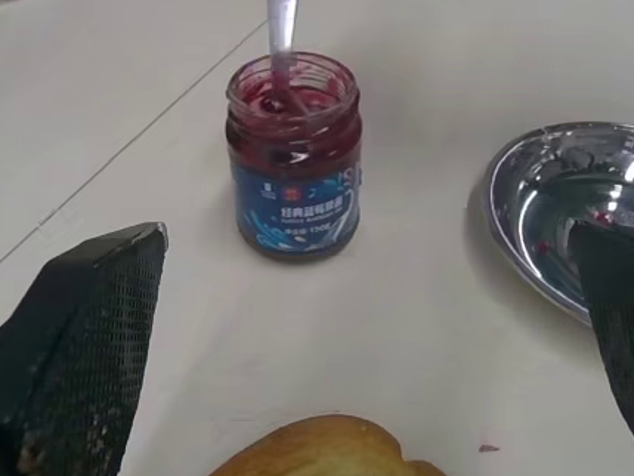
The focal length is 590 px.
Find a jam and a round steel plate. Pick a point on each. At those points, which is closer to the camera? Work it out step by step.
Jam: at (293, 136), depth ≈ 22.2 cm
Round steel plate: at (605, 173), depth ≈ 29.4 cm
Comparison: 22.2 < 29.4
Closer: jam
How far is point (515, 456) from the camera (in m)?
0.203
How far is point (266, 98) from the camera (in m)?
0.241
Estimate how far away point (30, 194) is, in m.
0.307
